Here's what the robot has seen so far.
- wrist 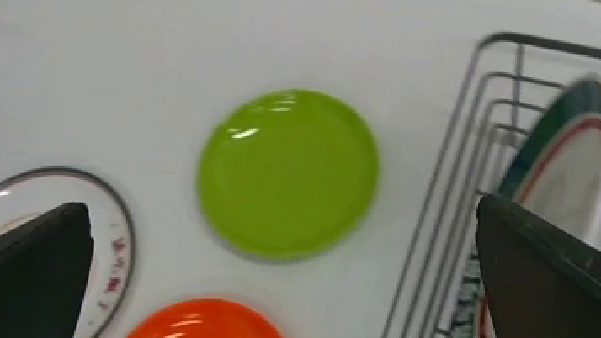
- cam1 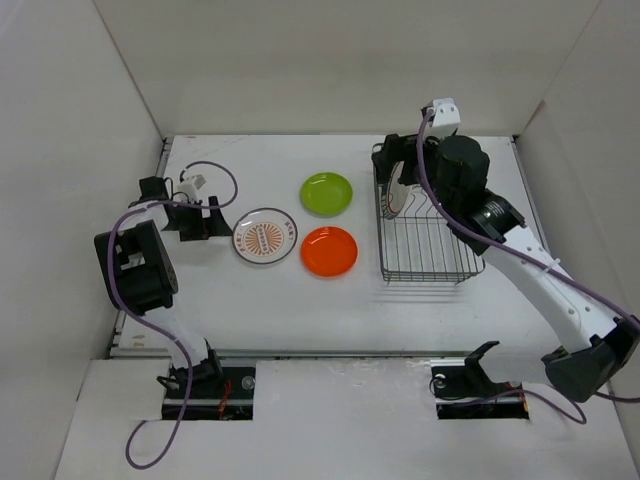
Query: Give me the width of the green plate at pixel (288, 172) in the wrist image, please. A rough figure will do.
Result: Roughly 15 centimetres
